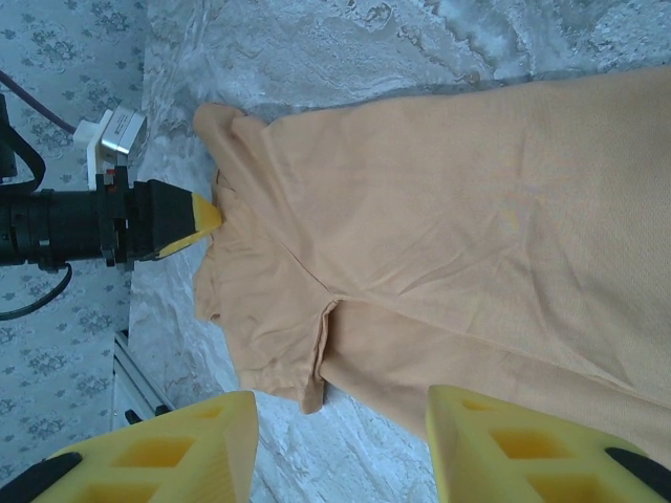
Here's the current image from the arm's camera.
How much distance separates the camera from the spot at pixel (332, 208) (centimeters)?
28.0 cm.
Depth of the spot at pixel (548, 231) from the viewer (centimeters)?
19.1 cm.
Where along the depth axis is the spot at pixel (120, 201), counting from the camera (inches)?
12.0 in.
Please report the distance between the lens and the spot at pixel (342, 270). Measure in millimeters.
276 mm.
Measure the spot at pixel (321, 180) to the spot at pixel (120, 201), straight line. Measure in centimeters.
15.3 cm.
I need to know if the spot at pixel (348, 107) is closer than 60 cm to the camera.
Yes.
